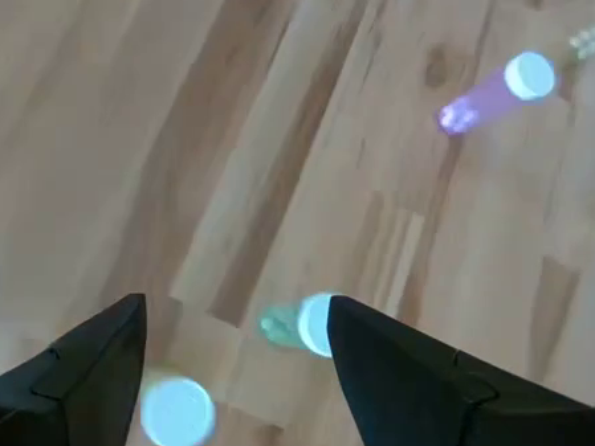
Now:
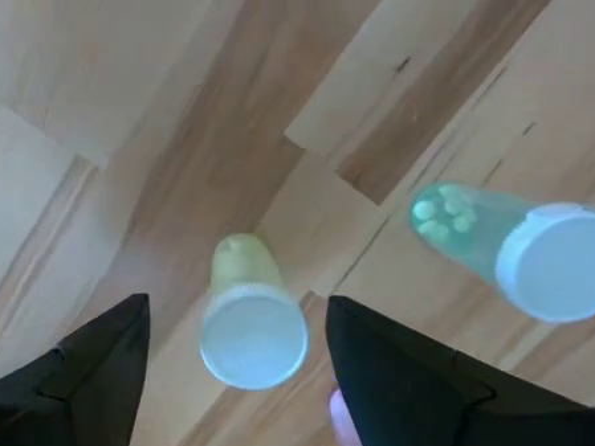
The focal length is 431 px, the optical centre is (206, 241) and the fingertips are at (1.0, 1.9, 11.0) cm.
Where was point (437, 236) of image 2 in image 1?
[280, 336]
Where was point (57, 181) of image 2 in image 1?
[9, 359]
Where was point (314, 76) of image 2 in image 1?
[181, 252]
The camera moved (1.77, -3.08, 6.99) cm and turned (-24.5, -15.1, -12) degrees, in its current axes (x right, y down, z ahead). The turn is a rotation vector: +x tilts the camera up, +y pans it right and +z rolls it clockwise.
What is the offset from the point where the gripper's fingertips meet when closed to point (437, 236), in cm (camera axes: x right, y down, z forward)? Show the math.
Same point in image 1: (280, 336)
Lens distortion: small
With the camera's turn undone = (280, 336) rotated by (24.5, 15.1, 12) degrees = (401, 177)
Shift in y = 177 - 236 = -59 px
Pixels from centre = 177 - 241 = -64 px
Depth = (focal length * move down - pixels from centre * move ahead) / shift = (431 * (-3.08) - (-64) * 6.99) / (-59) = (-1327.48 - (-447.36)) / (-59) = -880.12 / (-59) = 14.9 cm
Right of the camera = (x - centre x) * depth / focal length = (437 - 206) * 14.9 / 431 = 8.0 cm
Down from the camera = (y - centre y) * depth / focal length = (236 - 241) * 14.9 / 431 = -0.2 cm
Offset = (right, down, depth) - fingertips = (8.0, -0.2, 14.9) - (1.0, 1.9, 11.0) = (7.0, -2.1, 3.9) cm
Is that point where the fingertips would close? no
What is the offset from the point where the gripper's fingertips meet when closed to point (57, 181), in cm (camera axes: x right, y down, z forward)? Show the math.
Same point in image 1: (9, 359)
Lens distortion: small
With the camera's turn undone = (9, 359) rotated by (24.5, 15.1, 12) degrees = (136, 141)
Shift in x = 136 - 57 = 79 px
Pixels from centre = 136 - 206 = -70 px
Depth = (focal length * move right - pixels from centre * move ahead) / shift = (431 * 1.77 - (-70) * 6.99) / 79 = (762.87 - (-489.3)) / 79 = 1252.17 / 79 = 15.9 cm
Right of the camera = (x - centre x) * depth / focal length = (57 - 206) * 15.9 / 431 = -5.5 cm
Down from the camera = (y - centre y) * depth / focal length = (181 - 241) * 15.9 / 431 = -2.2 cm
Offset = (right, down, depth) - fingertips = (-5.5, -2.2, 15.9) - (1.0, 1.9, 11.0) = (-6.5, -4.1, 4.9) cm
Is that point where the fingertips would close? no
